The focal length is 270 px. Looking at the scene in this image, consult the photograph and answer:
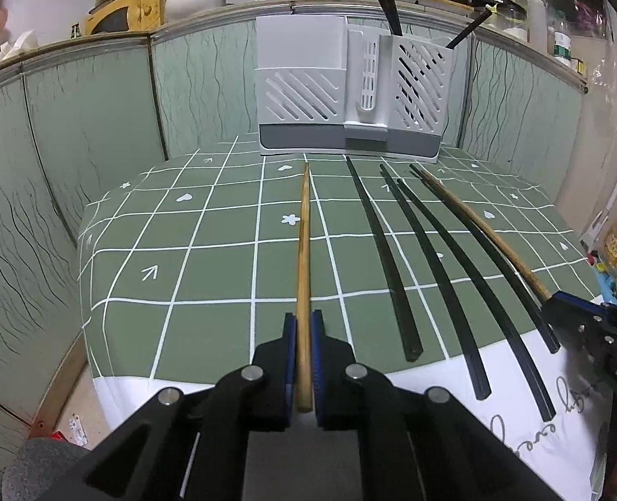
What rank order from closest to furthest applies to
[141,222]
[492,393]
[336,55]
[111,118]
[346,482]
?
[346,482] → [492,393] → [141,222] → [336,55] → [111,118]

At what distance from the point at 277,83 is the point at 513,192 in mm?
326

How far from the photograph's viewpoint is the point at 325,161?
289 millimetres

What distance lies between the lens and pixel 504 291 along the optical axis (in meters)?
0.145

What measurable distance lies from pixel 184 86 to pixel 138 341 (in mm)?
773

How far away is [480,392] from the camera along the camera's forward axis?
0.312ft

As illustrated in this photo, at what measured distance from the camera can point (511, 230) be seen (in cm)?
20.1

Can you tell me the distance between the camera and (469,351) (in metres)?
0.113

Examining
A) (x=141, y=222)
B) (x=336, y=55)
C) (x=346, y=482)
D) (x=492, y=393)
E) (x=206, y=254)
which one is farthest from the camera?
(x=336, y=55)

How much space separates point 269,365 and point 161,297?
0.091m

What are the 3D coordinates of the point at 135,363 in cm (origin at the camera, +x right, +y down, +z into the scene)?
(-8.6, 5.6, 10.4)

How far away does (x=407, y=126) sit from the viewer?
0.287 m

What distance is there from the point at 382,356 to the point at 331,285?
51 mm

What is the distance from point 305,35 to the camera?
23.1 cm

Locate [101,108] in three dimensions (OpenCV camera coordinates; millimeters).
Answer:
(-522, -371, 447)

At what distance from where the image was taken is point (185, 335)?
12.0cm

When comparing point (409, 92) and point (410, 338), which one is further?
point (409, 92)

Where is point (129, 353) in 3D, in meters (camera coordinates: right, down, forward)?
(-0.093, 0.053, 0.107)

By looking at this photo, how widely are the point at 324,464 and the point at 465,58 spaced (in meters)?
0.765

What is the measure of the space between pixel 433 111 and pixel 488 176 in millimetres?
126

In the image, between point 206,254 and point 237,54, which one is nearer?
point 206,254

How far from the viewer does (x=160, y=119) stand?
681 mm

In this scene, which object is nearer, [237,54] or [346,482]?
[346,482]
